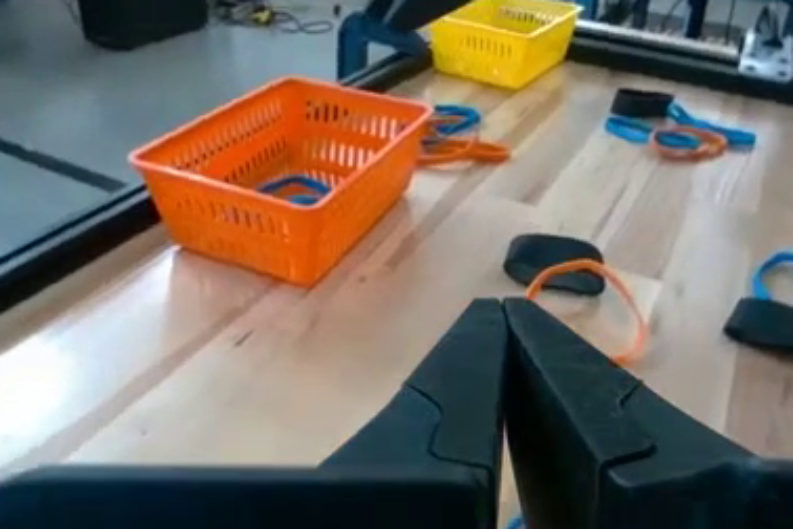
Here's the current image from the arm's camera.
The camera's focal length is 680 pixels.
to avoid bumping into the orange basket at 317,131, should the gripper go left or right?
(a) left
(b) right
b
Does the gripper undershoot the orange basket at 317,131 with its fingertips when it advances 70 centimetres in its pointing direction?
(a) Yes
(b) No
b
